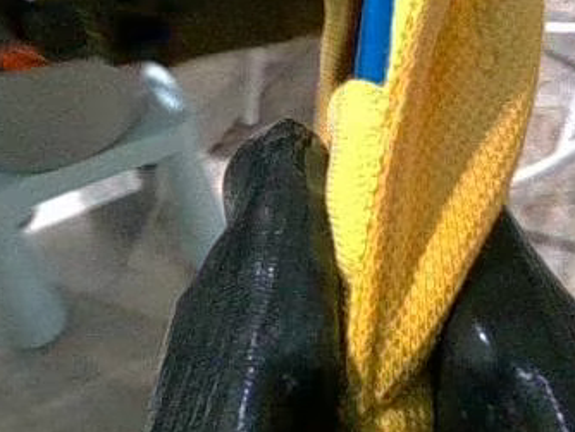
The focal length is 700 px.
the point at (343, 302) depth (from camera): 0.06 m.
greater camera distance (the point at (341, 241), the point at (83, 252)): The point at (83, 252).
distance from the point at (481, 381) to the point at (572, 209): 1.07 m.
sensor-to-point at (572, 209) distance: 1.04 m.
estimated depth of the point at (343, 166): 0.06 m.
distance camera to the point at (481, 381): 0.06 m.
